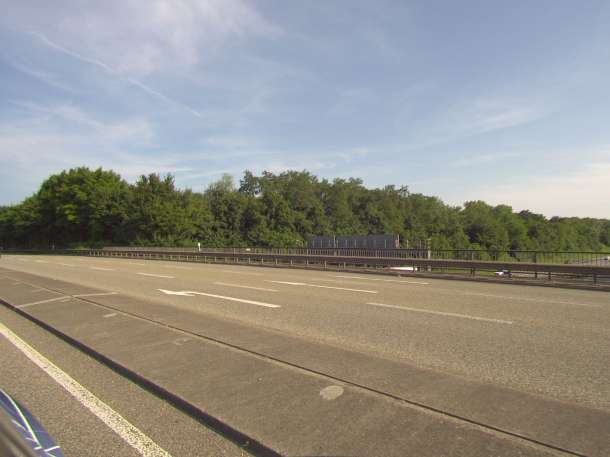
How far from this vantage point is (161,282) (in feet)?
44.8

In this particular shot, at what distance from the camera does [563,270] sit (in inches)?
495

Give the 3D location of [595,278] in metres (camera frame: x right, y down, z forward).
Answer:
(9.60, 1.60, 12.14)

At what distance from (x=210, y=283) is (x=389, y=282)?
21.2ft

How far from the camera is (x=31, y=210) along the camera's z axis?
70438 millimetres

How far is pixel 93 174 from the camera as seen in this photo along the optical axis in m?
55.6

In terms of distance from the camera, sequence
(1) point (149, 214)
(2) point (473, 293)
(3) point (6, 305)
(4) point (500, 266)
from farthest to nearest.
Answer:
(1) point (149, 214) > (4) point (500, 266) > (2) point (473, 293) > (3) point (6, 305)

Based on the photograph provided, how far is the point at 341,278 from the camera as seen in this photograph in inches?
619

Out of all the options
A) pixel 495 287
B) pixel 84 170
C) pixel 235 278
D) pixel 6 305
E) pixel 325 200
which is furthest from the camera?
pixel 325 200

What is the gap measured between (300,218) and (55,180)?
37029 mm

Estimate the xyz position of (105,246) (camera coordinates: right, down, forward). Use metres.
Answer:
(-25.82, 2.32, 50.66)

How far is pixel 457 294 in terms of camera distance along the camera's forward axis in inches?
405

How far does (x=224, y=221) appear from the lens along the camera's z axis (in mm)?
53366

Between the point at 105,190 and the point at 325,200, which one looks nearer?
the point at 105,190

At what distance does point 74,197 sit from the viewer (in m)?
53.6

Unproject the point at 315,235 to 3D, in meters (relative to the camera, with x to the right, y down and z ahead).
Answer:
(1.74, 1.19, 62.94)

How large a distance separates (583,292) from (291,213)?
5032cm

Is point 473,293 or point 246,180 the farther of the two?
point 246,180

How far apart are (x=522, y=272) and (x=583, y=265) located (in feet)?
6.13

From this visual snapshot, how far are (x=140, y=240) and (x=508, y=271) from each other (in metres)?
41.6

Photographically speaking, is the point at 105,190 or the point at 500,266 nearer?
the point at 500,266

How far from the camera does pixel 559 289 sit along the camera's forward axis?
12004mm

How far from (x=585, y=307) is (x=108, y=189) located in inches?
2347
